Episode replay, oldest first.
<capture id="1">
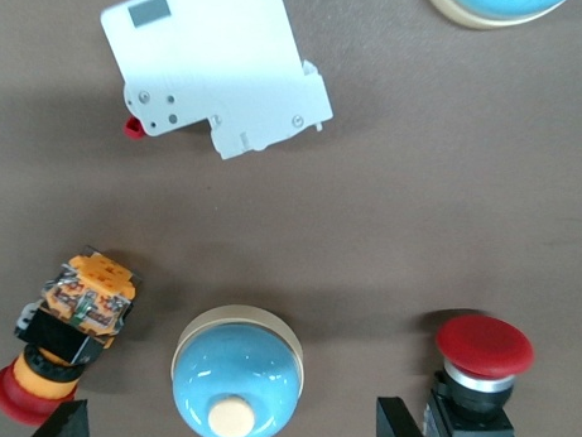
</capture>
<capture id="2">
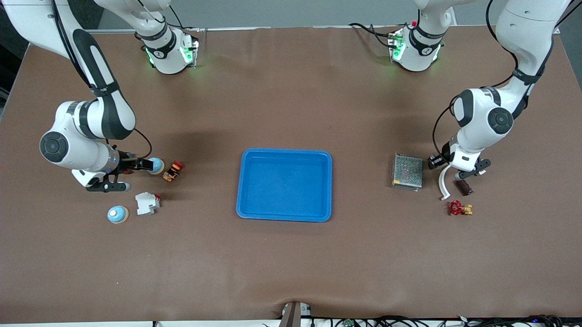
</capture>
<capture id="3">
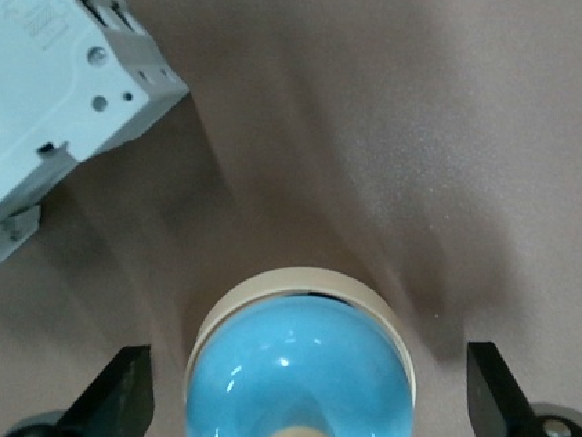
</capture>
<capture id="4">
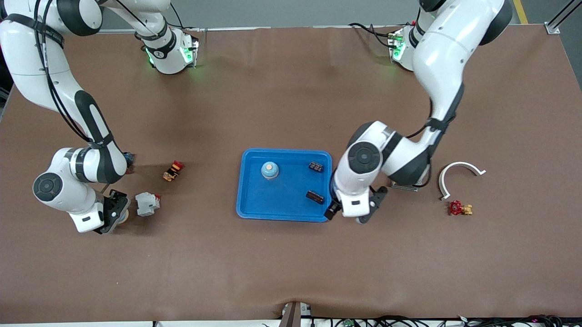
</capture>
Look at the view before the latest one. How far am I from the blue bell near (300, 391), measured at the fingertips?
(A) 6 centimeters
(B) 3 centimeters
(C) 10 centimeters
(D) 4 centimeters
D
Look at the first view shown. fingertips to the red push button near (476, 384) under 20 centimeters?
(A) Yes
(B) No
A
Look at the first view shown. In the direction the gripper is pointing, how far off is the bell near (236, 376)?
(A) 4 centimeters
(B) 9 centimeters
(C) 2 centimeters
A
